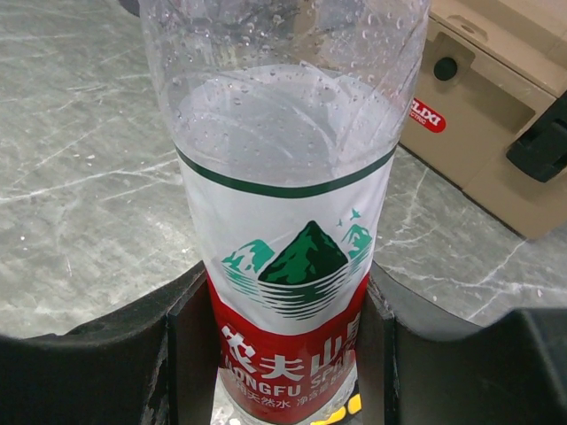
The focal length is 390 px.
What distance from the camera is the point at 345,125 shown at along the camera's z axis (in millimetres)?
67

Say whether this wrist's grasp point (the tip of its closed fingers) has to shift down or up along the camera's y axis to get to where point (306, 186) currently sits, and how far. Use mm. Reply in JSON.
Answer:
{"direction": "up", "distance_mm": 23}

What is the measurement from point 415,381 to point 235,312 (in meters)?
0.052

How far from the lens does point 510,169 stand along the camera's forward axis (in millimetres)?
412

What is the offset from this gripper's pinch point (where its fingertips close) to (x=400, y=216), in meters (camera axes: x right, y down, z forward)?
(0.132, -0.013, 0.289)

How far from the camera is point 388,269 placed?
0.394 m

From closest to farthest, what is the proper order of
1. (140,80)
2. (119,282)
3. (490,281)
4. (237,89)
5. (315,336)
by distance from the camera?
1. (237,89)
2. (315,336)
3. (119,282)
4. (490,281)
5. (140,80)

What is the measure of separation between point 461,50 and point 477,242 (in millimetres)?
217

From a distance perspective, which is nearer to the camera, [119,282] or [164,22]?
[164,22]

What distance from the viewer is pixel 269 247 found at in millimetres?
80

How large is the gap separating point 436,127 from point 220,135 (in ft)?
1.429

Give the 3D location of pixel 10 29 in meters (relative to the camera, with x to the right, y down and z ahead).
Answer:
(-0.327, -0.219, 0.476)

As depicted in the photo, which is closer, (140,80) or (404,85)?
(404,85)

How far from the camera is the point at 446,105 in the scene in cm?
42.3

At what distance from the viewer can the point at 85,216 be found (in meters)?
0.358

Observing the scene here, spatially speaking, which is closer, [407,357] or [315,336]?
[407,357]

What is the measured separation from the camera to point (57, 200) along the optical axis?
1.187 feet

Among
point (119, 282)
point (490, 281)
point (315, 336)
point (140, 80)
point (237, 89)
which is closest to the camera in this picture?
point (237, 89)

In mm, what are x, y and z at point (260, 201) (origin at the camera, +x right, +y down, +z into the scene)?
(-4, -2, 73)

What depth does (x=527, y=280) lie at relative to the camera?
0.426m

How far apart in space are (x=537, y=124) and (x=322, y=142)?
14.60 inches

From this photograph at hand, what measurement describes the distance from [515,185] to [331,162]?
0.433 metres

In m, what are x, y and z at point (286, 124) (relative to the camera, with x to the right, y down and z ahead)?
(0.001, -0.015, 0.065)

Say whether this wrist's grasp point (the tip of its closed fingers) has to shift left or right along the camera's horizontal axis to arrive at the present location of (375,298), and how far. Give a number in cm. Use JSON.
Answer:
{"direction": "right", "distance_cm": 1.9}

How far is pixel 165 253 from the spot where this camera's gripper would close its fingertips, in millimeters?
233

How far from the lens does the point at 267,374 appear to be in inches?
4.35

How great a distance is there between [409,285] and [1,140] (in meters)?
0.429
